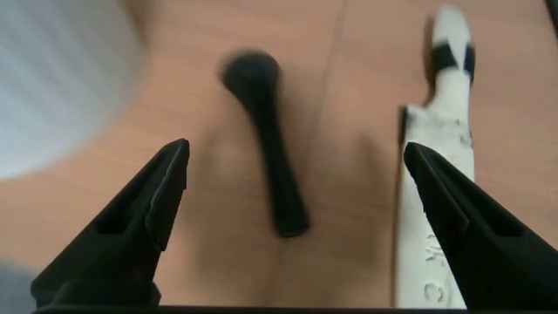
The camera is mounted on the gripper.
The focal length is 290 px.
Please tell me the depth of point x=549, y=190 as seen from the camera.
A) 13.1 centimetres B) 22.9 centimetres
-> B)
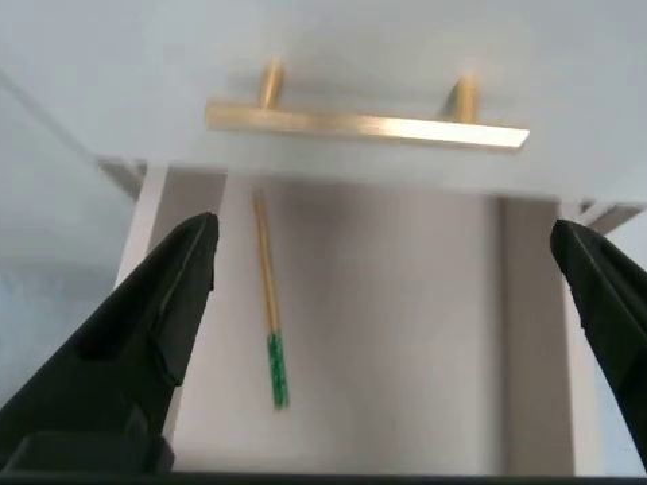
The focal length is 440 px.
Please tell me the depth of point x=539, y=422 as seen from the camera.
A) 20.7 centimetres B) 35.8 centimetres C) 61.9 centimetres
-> B)
